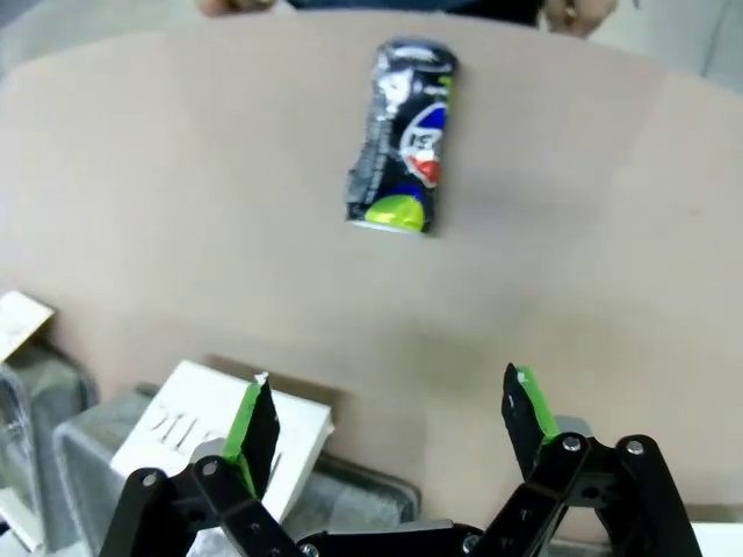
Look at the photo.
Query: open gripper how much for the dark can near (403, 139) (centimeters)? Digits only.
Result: 4.3
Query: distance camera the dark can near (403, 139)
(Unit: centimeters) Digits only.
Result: 22.0
